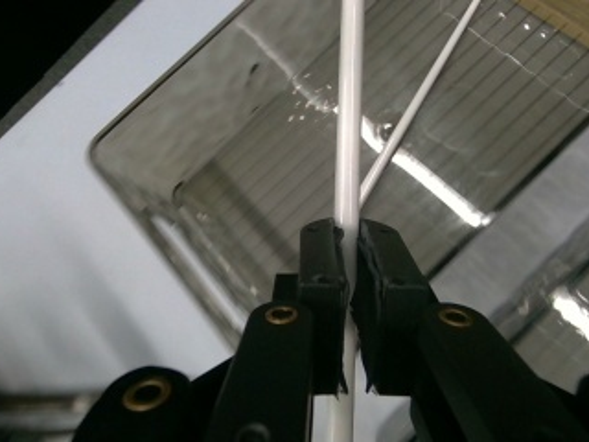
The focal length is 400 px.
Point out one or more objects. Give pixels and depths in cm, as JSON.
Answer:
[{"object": "bin", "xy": [459, 120], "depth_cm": 23.3}]

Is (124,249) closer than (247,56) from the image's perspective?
No

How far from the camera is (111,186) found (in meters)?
0.189

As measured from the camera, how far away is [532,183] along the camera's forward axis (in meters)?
0.215

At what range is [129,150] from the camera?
216mm

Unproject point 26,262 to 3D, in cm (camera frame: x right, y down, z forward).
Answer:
(-19.1, 3.0, 28.8)

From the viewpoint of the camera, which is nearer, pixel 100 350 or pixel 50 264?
pixel 100 350

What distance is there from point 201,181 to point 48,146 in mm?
134

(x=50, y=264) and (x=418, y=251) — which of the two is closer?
(x=418, y=251)

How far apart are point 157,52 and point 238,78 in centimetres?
10.7

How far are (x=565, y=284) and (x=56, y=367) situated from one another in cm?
30.9

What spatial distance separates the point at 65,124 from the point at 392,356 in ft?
1.051

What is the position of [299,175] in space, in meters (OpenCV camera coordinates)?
(0.003, -0.028, 0.251)

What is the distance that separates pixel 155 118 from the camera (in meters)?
0.214

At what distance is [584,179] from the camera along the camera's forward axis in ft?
0.685

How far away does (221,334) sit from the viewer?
24.1 centimetres

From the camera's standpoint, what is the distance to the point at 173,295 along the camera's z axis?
0.836ft

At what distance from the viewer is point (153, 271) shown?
0.860 ft
